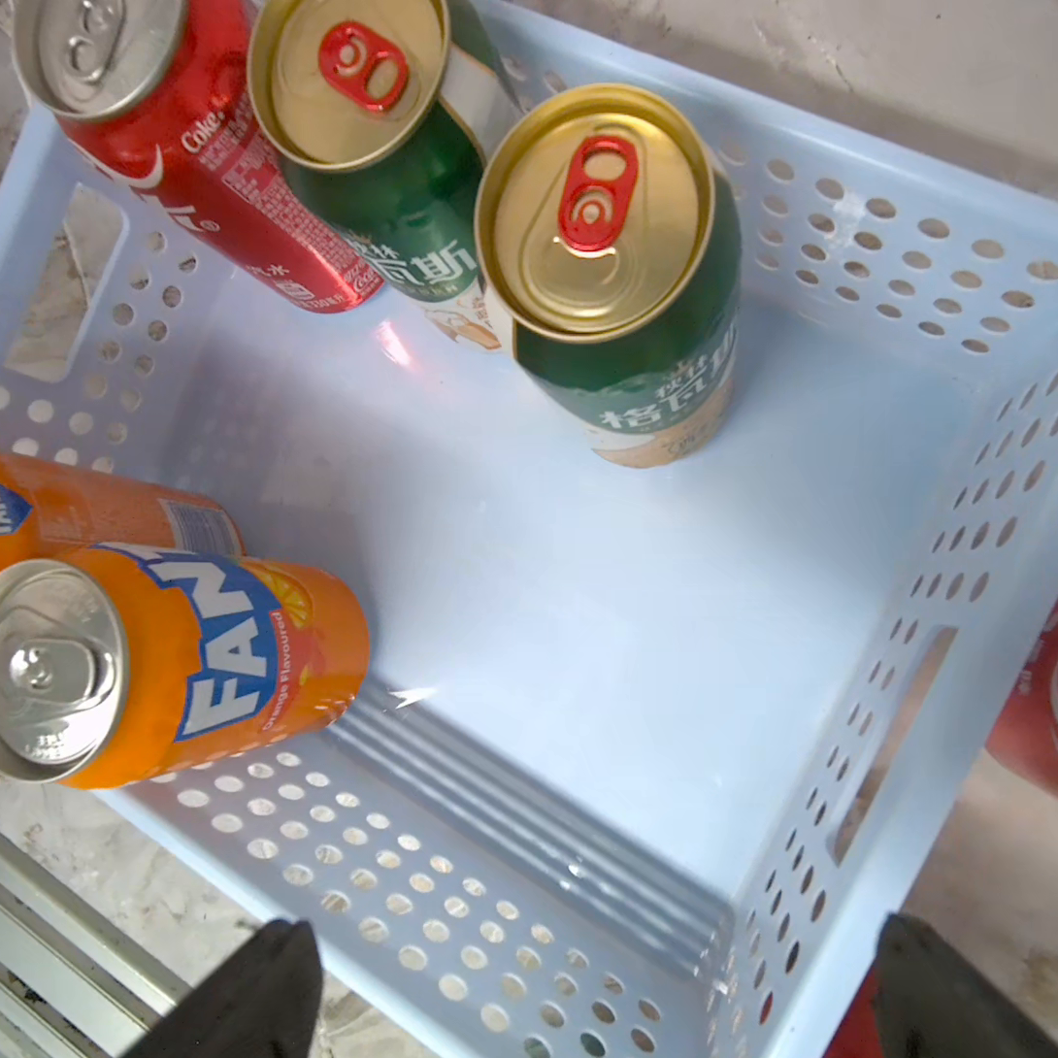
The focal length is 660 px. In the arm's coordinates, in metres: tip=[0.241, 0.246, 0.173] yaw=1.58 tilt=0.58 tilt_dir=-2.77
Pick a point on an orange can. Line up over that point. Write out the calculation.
Orange can: at (141, 661)
Spot straight below the gripper: (694, 758)
Error right in the image ≈ -0.132 m
Error up in the image ≈ 0.035 m
Image right, in the arm's axes = (cos(yaw), sin(yaw)) = (cos(1.58), sin(1.58)) = (-0.009, 1.000)
Image up, in the arm's axes = (-sin(yaw), cos(yaw)) = (-1.000, -0.009)
Move = error right × image right + error up × image up = -0.132 × (-0.009, 1.000) + 0.035 × (-1.000, -0.009) = (-0.034, -0.132) m
Goal = tip + move = (0.241, 0.246) + (-0.034, -0.132) = (0.207, 0.114) m
Distance to move = √((-0.034)² + (-0.132)²) = 0.136 m
Lined up before the move (within 0.02 m)? 0.136 ≥ 0.02, so no
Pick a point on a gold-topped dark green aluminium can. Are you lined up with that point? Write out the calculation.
Gold-topped dark green aluminium can: at (607, 215)
Spot straight below the gripper: (694, 758)
Error right in the image ≈ -0.009 m
Error up in the image ≈ 0.129 m
Image right, in the arm's axes = (cos(yaw), sin(yaw)) = (cos(1.58), sin(1.58)) = (-0.009, 1.000)
Image up, in the arm's axes = (-sin(yaw), cos(yaw)) = (-1.000, -0.009)
Move = error right × image right + error up × image up = -0.009 × (-0.009, 1.000) + 0.129 × (-1.000, -0.009) = (-0.129, -0.010) m
Goal = tip + move = (0.241, 0.246) + (-0.129, -0.010) = (0.112, 0.236) m
Distance to move = √((-0.129)² + (-0.010)²) = 0.129 m
Lined up (within 0.02 m)? 0.129 ≥ 0.02, so no
